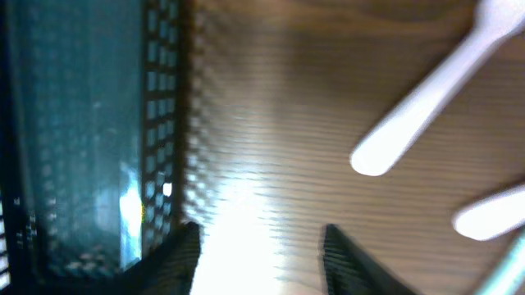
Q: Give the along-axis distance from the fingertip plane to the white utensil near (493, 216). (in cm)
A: 6.9 centimeters
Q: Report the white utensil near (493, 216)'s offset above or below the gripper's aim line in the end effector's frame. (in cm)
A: 4.4 centimeters down
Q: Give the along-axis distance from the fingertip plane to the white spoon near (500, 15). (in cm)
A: 9.7 centimeters
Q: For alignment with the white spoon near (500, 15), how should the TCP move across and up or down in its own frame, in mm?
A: 136 millimeters to the right, 77 millimeters up
